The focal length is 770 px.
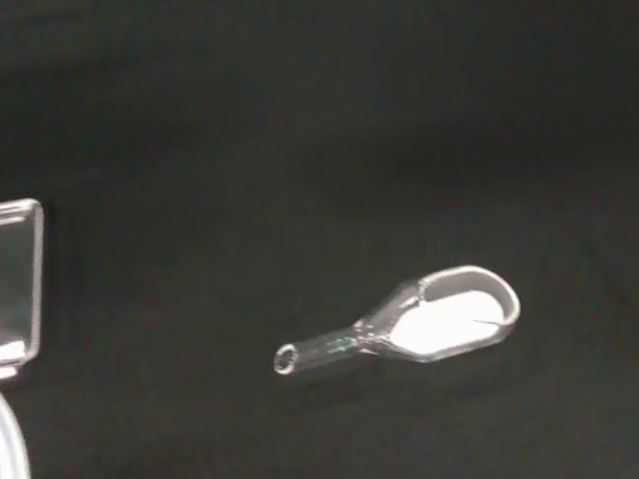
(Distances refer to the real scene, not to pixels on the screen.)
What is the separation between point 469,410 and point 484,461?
22 millimetres

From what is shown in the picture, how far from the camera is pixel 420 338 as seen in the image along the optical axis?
13.02 inches

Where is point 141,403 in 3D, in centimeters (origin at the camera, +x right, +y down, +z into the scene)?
(-7.4, 6.9, 32.1)

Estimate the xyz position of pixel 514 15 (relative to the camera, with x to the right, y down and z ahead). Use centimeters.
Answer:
(12.2, -14.0, 48.7)

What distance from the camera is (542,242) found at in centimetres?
36.9

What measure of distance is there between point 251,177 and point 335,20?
0.471 ft

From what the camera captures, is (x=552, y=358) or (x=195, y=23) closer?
(x=552, y=358)

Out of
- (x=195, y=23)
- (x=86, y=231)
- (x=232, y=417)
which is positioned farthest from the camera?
(x=195, y=23)

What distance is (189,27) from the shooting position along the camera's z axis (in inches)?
19.33

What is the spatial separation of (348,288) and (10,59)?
26.8 centimetres

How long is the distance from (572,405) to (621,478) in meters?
0.033

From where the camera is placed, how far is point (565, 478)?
29.4 cm

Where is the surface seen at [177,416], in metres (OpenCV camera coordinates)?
(-0.059, 0.073, 0.317)

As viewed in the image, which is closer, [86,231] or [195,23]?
[86,231]

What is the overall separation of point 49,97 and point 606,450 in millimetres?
348

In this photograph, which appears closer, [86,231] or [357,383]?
[357,383]

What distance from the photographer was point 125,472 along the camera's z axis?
0.302 m

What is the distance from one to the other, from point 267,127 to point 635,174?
0.196 m

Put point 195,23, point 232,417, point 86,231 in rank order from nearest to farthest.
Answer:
point 232,417 < point 86,231 < point 195,23

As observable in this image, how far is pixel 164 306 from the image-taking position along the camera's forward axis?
0.353m

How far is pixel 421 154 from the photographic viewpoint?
411 millimetres

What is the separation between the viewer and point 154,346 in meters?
0.339

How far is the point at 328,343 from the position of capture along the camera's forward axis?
1.086 ft
